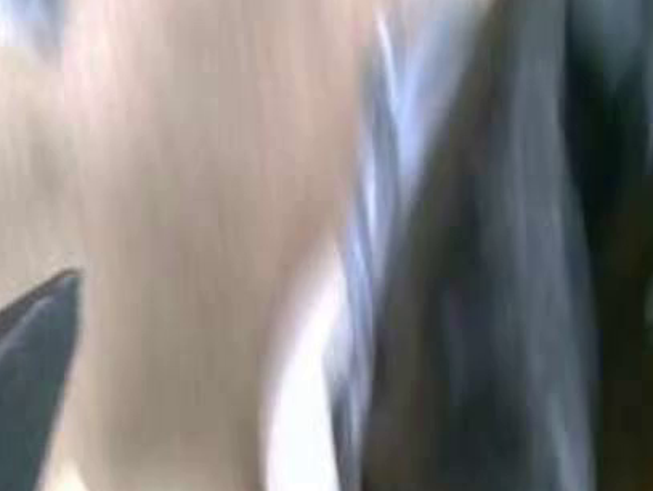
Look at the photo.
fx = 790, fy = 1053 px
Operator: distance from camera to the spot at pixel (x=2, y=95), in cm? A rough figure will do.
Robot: 33
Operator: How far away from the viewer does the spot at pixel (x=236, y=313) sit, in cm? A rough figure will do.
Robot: 34
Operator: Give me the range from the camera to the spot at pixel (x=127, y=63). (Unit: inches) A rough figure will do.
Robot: 14
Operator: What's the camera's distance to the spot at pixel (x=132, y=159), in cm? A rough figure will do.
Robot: 34
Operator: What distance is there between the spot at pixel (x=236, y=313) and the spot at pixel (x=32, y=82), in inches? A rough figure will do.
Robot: 5
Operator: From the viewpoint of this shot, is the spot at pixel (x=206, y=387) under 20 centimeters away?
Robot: no
